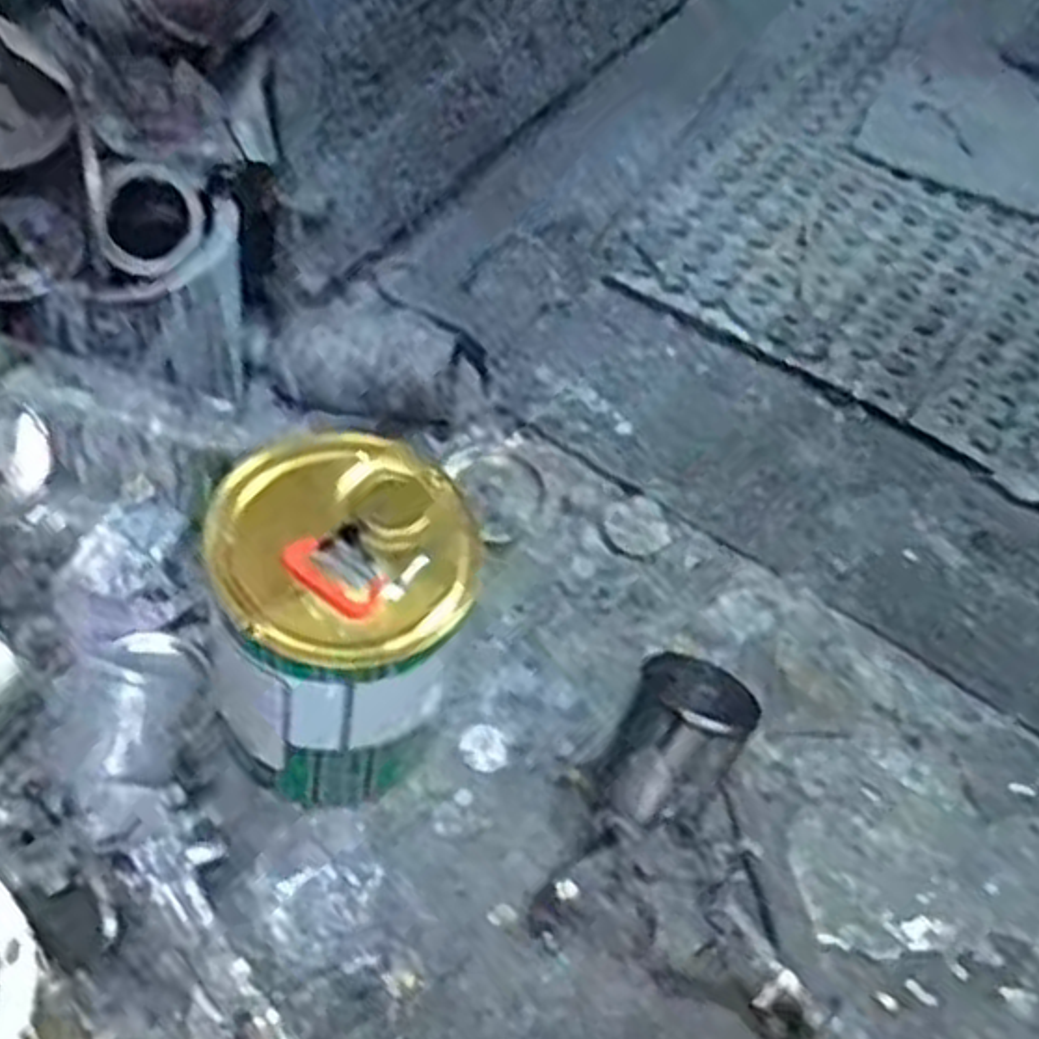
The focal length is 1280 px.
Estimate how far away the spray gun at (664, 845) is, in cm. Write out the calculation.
Edge pixels: (681, 652), (683, 995)
Physical size ≈ 21.9 cm
Size in the image = √((683 - 681)² + (995 - 652)²) = 343 px
Depth = focal length · physical size / size in the image = 1280 · 21.9 / 343 = 81.7 cm
